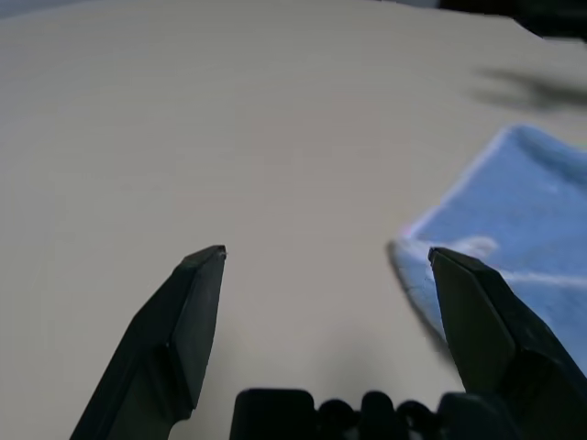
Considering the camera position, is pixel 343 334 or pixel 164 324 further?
pixel 343 334

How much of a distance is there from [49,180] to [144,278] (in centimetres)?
14.3

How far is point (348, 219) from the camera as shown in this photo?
0.26m

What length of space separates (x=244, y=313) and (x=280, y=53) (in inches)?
15.46

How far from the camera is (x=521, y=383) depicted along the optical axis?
7.2 cm

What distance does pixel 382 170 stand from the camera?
0.29 m

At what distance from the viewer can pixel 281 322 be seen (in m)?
0.20

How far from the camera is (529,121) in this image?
1.157 ft

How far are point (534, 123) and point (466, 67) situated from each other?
0.14m

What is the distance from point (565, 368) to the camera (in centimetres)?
6.6

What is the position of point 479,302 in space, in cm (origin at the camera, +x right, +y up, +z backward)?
(4.5, -1.9, -8.7)

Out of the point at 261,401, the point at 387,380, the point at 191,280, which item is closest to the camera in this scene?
the point at 261,401

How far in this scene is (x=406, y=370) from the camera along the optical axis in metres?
0.18

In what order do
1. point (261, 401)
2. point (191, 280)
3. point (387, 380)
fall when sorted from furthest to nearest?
point (387, 380), point (191, 280), point (261, 401)

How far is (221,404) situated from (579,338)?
0.18 m

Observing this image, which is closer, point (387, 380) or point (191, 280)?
point (191, 280)

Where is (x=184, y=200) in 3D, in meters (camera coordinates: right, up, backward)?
(-0.081, 0.017, -0.271)

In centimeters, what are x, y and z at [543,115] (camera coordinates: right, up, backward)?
(25.1, 10.7, -36.0)

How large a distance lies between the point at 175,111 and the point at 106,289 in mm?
217

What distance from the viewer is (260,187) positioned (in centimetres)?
28.1

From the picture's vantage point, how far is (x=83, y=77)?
1.408ft

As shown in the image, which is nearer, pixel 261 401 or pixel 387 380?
pixel 261 401

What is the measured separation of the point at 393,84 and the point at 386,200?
0.20 metres
